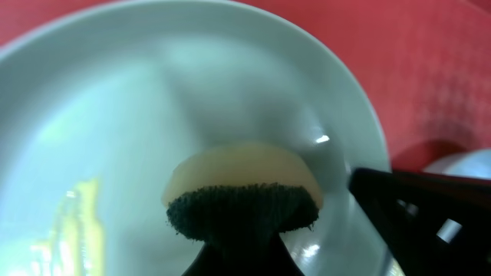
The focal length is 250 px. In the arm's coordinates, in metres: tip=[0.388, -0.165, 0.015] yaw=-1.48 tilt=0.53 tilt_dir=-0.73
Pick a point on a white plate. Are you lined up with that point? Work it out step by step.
White plate: pixel (146, 81)
Going straight down, the gripper lands at: (223, 205)
Offset right in the picture ≈ -0.032 m
Offset up in the picture ≈ 0.055 m
Picture right, in the arm's axes = (cos(yaw), sin(yaw)) = (cos(-1.48), sin(-1.48)) = (0.091, -0.996)
Picture up, in the arm's axes = (-sin(yaw), cos(yaw)) = (0.996, 0.091)
Move = offset right * picture right + offset up * picture up = -0.032 * (0.091, -0.996) + 0.055 * (0.996, 0.091) = (0.052, 0.037) m
Target = tip + move = (0.388, -0.165) + (0.052, 0.037) = (0.440, -0.128) m
Length of the move = sqrt(0.052^2 + 0.037^2) = 0.064 m
Lined up (within 0.02 m)? 0.064 >= 0.02, so no
